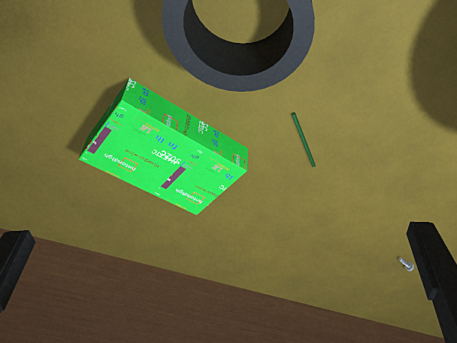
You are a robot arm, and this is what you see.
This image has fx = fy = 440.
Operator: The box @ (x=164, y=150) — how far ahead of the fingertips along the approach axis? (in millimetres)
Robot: It's 243 mm.
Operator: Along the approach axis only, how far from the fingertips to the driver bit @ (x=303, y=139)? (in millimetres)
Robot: 272 mm ahead.
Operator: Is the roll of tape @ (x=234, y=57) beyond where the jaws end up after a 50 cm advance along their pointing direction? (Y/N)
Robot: N
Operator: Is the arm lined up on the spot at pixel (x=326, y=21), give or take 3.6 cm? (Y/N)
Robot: N
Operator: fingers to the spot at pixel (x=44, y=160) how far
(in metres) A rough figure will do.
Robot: Something like 0.42 m.
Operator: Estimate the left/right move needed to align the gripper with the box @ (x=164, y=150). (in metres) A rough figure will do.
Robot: That's 0.08 m to the left.
